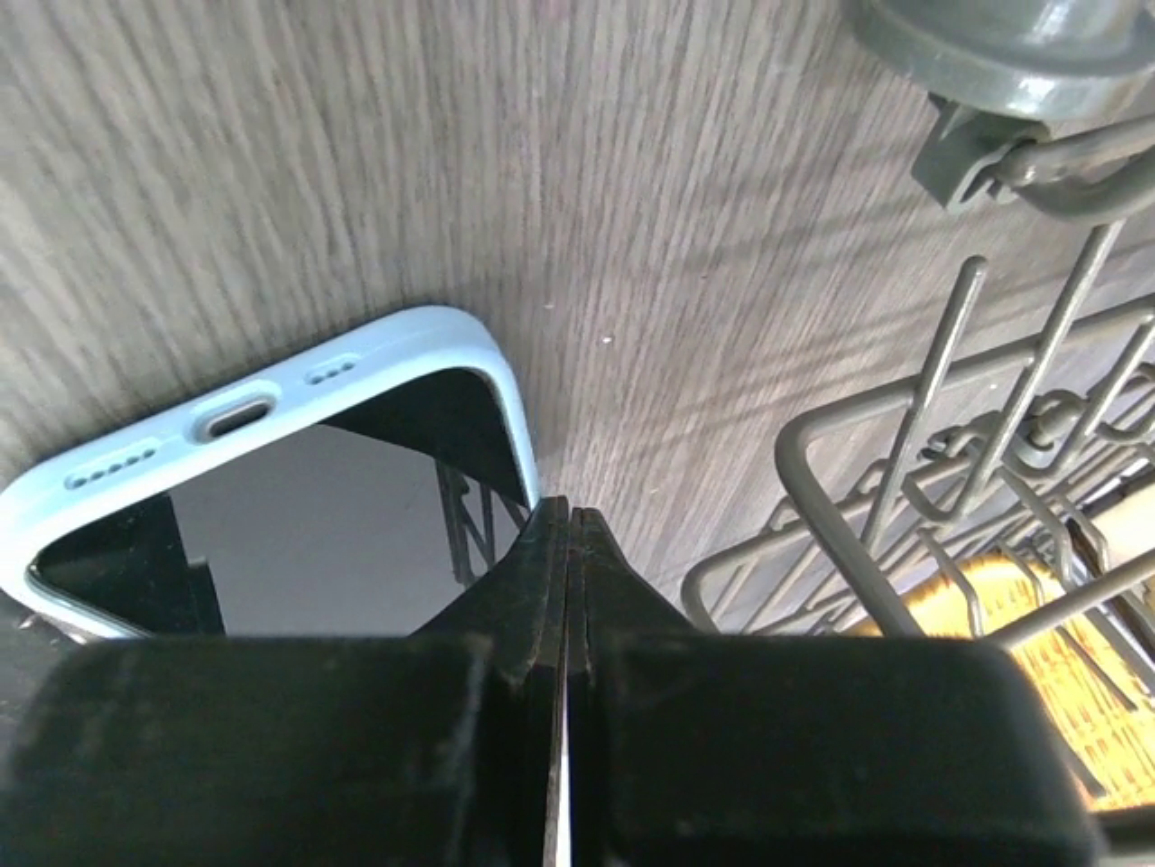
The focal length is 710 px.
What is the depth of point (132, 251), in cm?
8.0
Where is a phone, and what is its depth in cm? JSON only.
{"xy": [331, 495], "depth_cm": 11.6}
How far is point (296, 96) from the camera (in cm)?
7.5
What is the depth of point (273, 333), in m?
0.097
